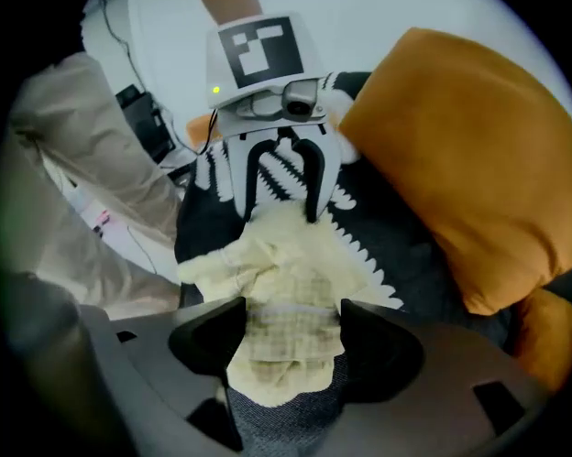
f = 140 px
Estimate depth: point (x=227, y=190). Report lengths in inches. The camera is 12.0 inches from point (x=227, y=190).
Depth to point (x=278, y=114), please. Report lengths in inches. The camera is 4.2 inches from point (x=278, y=114).
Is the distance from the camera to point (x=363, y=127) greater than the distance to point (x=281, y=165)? no
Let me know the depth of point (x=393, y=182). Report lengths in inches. Estimated at 9.1 inches.
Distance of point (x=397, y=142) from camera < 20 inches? yes
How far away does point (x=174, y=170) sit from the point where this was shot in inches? Approximately 49.6 inches.
